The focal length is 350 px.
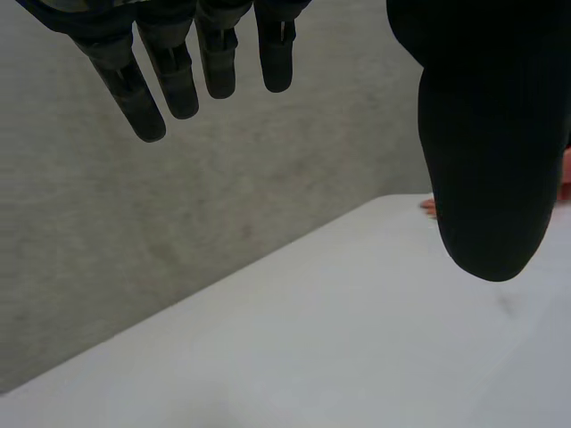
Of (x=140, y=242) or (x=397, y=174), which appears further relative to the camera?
(x=397, y=174)

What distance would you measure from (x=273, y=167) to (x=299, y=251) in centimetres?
20.1

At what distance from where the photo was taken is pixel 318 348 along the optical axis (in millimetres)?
404

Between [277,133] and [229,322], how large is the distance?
1.479 feet

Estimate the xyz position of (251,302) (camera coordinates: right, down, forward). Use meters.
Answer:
(-0.058, 0.141, 0.575)

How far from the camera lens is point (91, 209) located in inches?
23.44

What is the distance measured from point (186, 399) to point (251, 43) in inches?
27.25

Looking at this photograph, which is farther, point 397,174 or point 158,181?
point 397,174

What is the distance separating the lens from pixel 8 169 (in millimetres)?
529

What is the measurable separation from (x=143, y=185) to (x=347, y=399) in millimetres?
508

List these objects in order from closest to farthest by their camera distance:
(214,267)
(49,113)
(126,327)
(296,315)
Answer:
(296,315) < (49,113) < (126,327) < (214,267)

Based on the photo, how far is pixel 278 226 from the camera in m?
0.816

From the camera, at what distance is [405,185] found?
1.077 m

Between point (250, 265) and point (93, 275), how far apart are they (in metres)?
0.304

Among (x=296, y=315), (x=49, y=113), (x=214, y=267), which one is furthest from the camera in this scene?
(x=214, y=267)

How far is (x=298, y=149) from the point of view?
2.759 feet

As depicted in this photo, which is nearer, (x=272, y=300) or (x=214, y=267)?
(x=272, y=300)

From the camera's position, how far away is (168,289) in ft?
2.215

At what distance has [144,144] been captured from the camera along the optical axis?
0.641m

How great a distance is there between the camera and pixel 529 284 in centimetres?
39.8

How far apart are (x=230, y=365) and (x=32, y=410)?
286 millimetres

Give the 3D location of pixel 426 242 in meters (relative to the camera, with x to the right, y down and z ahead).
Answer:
(0.238, 0.043, 0.596)

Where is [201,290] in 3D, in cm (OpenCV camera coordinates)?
(-17.2, 14.8, 70.9)
